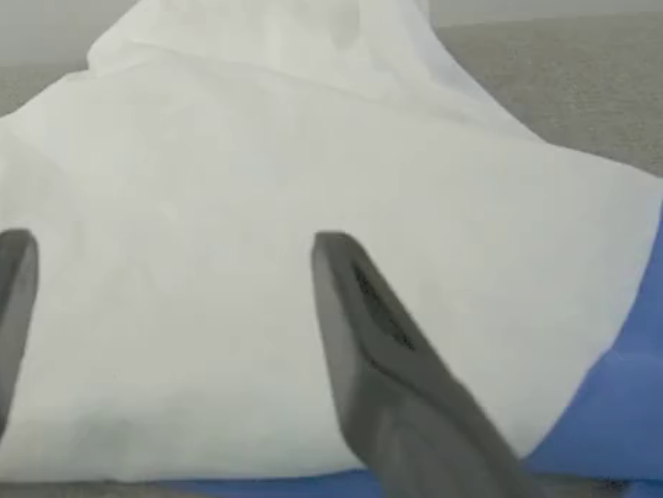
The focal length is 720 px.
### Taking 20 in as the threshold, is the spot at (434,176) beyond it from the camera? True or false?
False

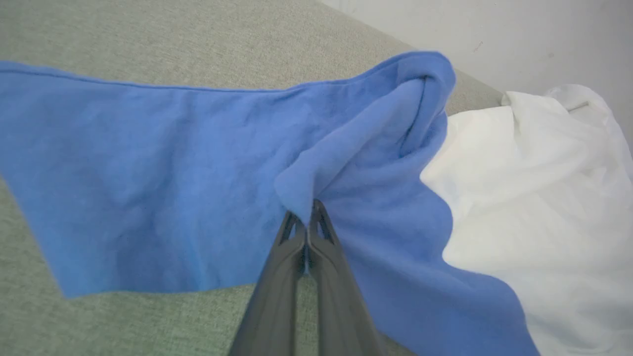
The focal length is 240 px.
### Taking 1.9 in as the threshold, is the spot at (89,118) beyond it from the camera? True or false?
True

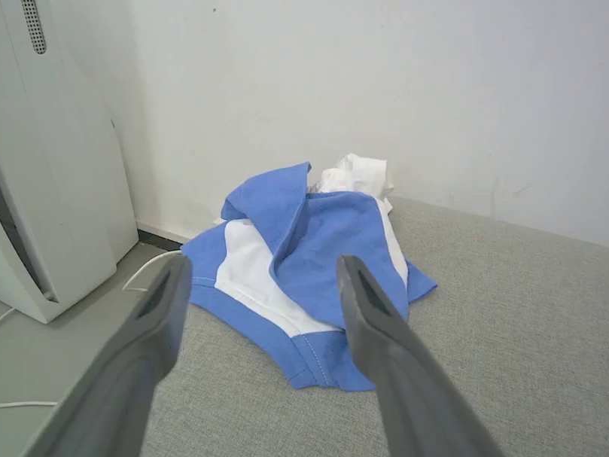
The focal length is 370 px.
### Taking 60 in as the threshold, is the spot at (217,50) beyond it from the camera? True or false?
False

